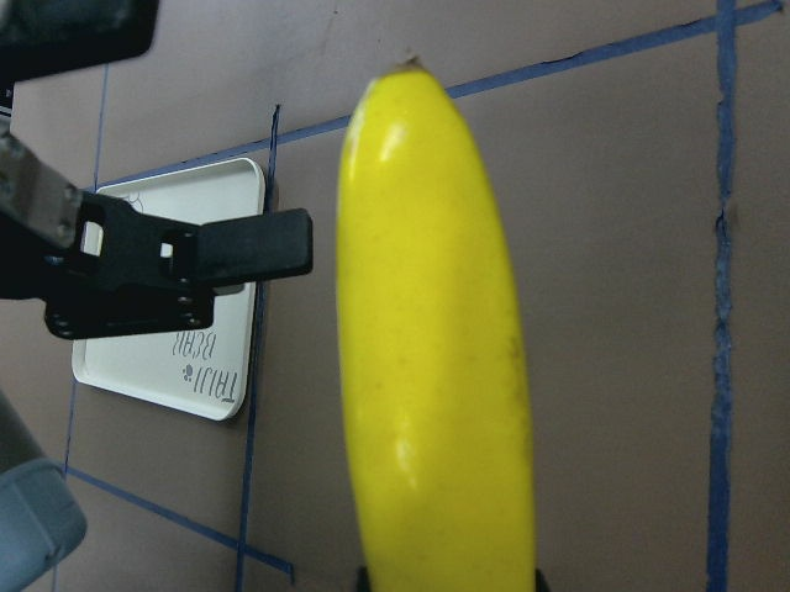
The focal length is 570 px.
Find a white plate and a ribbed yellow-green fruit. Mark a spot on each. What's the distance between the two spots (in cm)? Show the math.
White plate: pixel (188, 370), depth ≈ 62.5 cm
Ribbed yellow-green fruit: pixel (432, 344), depth ≈ 11.2 cm
Gap across the image ≈ 24.6 cm
Depth gap = 62.5 − 11.2 = 51.3 cm
Distance = √(gap across the image² + depth gap²) = √(24.6² + 51.3²) = 56.9 cm
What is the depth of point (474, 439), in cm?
11.1
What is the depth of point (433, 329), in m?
0.112
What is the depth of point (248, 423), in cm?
55.5
